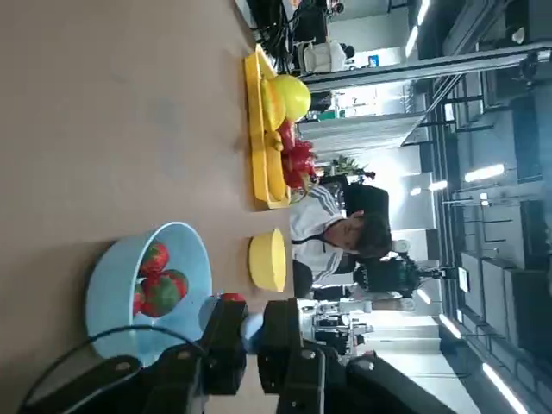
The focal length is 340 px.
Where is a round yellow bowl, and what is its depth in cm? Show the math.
Position in the image: (267, 249)
Edge pixels: (267, 233), (267, 289)
Apparent size = 289 - 233 = 56 px
True size ≈ 10.0 cm
Distance from the camera = focal length · true size / apparent size = 340 · 10.0 / 56 = 60.7 cm
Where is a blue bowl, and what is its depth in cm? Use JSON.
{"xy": [109, 293], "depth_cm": 21.4}
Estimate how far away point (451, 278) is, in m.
2.400
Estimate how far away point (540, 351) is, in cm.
477.7
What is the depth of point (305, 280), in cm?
110.7
